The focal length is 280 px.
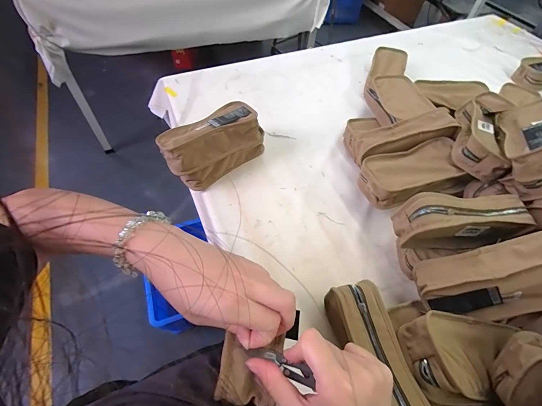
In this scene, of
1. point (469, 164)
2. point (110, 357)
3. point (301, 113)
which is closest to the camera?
point (469, 164)

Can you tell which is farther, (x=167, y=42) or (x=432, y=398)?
(x=167, y=42)

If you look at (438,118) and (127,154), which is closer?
(438,118)

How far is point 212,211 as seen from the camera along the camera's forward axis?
1.756 feet

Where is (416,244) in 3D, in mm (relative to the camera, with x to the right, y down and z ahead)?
(230, 65, 449)

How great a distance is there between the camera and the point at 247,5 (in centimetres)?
124.1

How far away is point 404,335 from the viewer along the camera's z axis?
0.366m

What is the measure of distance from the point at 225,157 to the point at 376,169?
0.926ft

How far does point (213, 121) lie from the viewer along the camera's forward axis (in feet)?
1.779

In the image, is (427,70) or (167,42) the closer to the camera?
(427,70)

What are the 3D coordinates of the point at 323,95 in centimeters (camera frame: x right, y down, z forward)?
(13.9, -28.6, 75.2)

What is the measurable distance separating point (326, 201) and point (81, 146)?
161.0cm

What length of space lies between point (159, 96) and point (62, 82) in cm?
76.4

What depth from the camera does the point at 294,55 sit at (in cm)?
86.1

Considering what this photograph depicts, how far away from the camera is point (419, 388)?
32.7 centimetres

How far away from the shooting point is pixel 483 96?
2.126 feet

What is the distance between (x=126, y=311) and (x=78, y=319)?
0.544ft

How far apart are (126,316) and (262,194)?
0.945 meters

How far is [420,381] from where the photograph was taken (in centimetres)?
32.7

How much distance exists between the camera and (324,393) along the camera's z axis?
20.0 cm

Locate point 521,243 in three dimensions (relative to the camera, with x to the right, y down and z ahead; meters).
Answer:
(0.326, 0.053, 0.369)

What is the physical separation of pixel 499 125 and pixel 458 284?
360 millimetres

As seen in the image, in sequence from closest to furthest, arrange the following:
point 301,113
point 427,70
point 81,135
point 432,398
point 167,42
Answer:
1. point 432,398
2. point 301,113
3. point 427,70
4. point 167,42
5. point 81,135
